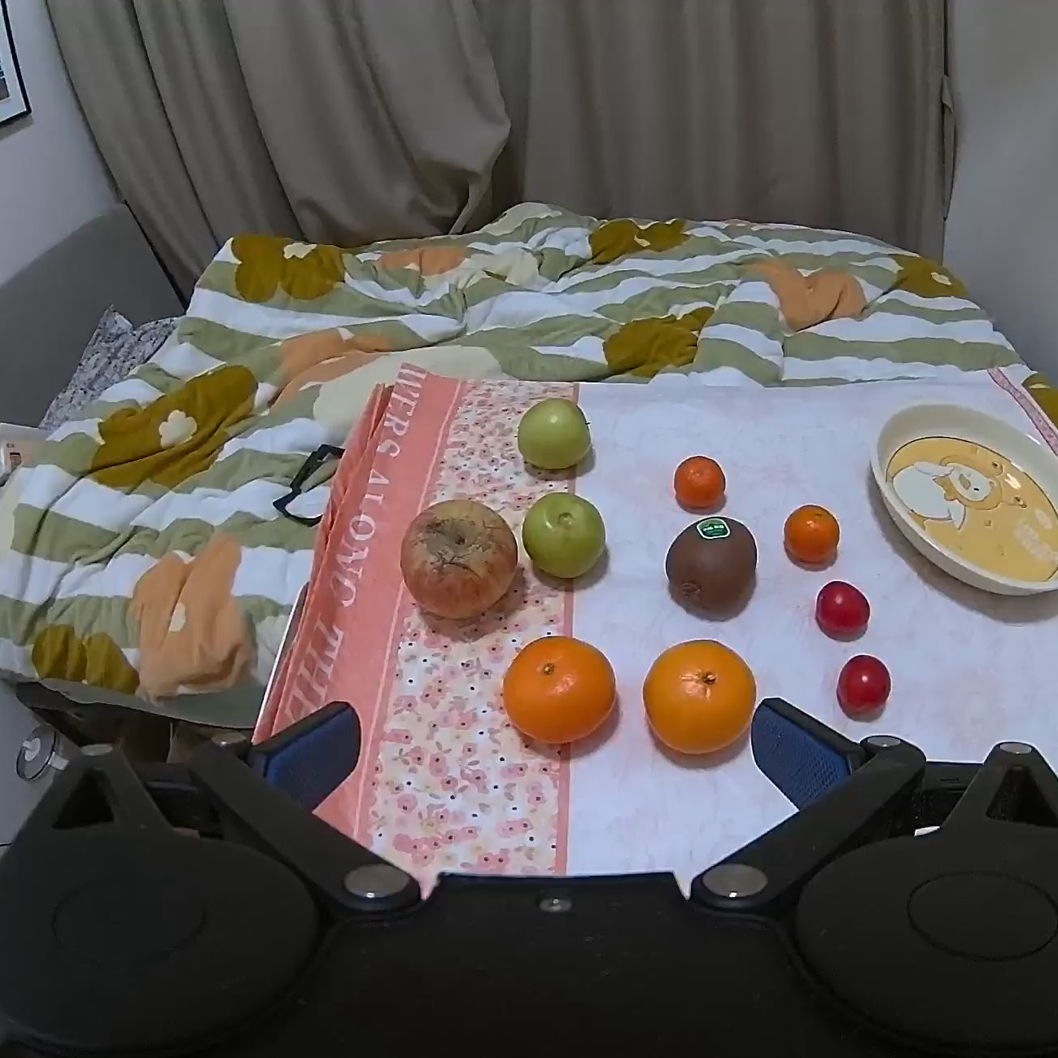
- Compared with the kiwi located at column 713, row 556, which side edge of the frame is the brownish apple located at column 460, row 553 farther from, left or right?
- Right
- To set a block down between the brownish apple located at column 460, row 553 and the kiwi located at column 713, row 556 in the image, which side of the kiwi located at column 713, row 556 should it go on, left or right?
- Left
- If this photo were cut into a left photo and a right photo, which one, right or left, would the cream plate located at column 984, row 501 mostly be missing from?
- Left
